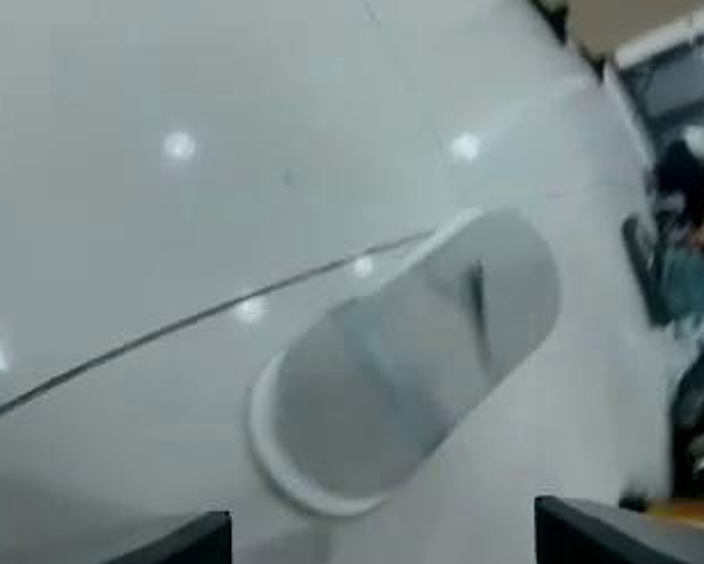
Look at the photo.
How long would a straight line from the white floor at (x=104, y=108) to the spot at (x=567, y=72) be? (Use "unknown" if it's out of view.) 1.196 m.
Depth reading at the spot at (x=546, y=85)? 0.645 m.
